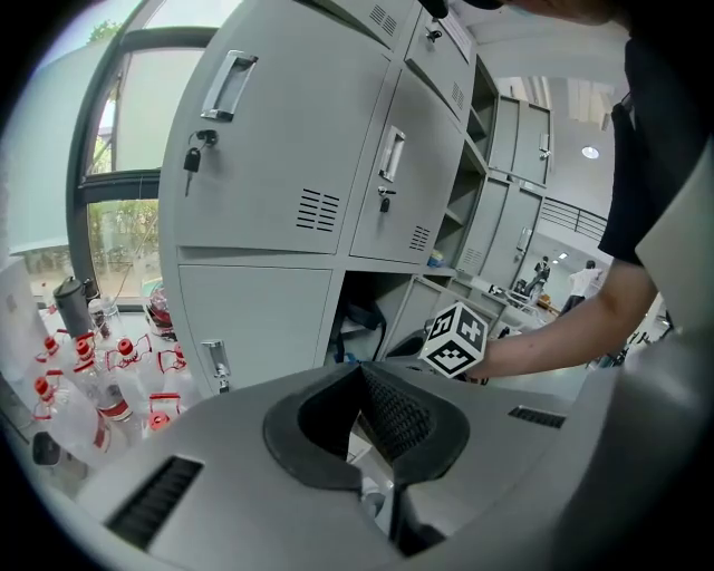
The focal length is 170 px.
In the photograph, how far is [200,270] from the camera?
0.20 meters

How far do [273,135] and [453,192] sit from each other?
78.8 centimetres

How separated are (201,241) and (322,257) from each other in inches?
7.76

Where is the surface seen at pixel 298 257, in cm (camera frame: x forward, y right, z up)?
(28.1, -10.1, 4.4)

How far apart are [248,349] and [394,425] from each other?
33.7 cm

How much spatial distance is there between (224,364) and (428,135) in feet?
2.25

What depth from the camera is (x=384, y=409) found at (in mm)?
79

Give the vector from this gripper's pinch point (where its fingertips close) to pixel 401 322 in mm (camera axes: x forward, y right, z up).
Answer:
(446, 142, -85)

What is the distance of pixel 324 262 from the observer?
0.31 meters

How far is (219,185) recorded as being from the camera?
0.534ft

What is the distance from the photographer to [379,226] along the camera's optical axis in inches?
13.69

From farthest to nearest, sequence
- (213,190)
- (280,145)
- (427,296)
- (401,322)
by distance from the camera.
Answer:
(401,322) > (427,296) > (280,145) > (213,190)

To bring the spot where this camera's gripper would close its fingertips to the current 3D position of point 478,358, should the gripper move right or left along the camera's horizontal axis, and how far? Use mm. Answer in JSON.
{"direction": "right", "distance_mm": 155}

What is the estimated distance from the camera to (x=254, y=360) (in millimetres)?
316

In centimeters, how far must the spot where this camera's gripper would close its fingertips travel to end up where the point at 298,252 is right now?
22.5

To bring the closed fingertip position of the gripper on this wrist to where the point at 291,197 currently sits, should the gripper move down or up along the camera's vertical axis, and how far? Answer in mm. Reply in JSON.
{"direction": "up", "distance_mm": 180}

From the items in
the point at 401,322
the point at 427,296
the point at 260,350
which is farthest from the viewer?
the point at 401,322

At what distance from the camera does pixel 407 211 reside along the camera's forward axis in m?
0.37

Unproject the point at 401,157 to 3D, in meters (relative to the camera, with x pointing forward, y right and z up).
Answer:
(0.299, 0.092, 0.260)

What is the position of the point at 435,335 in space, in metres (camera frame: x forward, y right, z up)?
(0.230, 0.116, -0.078)

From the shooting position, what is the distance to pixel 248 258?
0.770 ft

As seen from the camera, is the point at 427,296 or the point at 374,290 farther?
the point at 374,290

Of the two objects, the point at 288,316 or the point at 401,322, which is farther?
the point at 401,322

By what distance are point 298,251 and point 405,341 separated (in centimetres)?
27.7

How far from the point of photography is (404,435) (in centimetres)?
6.4

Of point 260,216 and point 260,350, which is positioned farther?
point 260,350

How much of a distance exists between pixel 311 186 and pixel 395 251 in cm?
24.7
